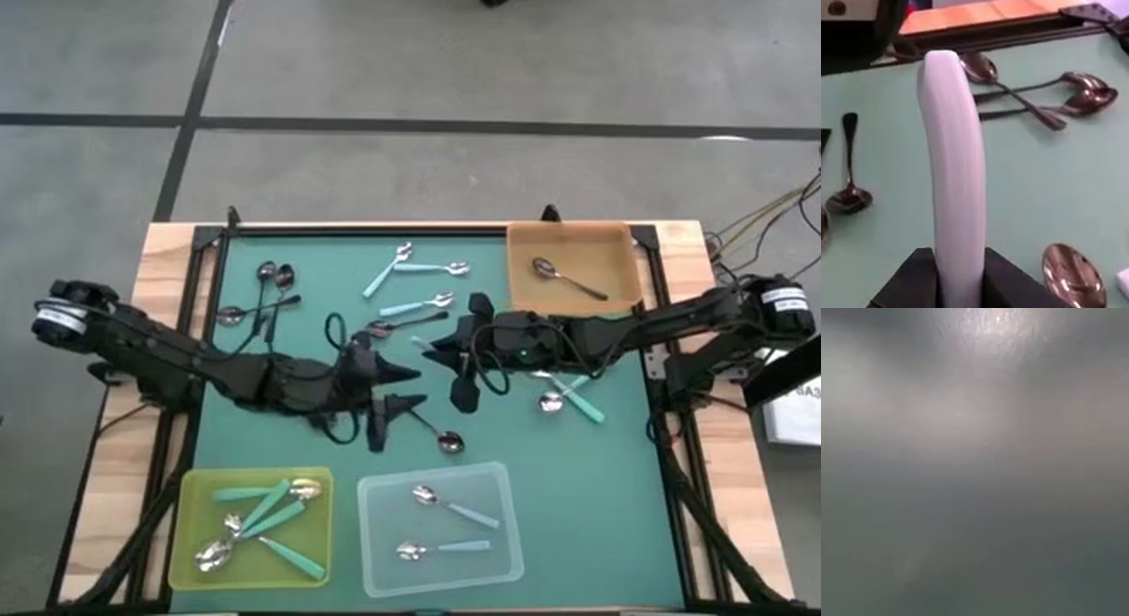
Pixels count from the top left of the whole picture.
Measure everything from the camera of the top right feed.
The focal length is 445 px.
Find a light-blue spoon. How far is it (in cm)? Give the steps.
Position in the image: (952, 171)
Edges: (932, 249), (985, 245)
Size in pixels = √((985 − 932)² + (249 − 245)²) = 53 px
True size ≈ 1.1 cm
Distance from the camera = focal length × true size ÷ size in pixels = 445 × 1.1 ÷ 53 = 9.2 cm
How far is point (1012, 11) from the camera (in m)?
0.63
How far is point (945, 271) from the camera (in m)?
0.09
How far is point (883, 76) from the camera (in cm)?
53.1
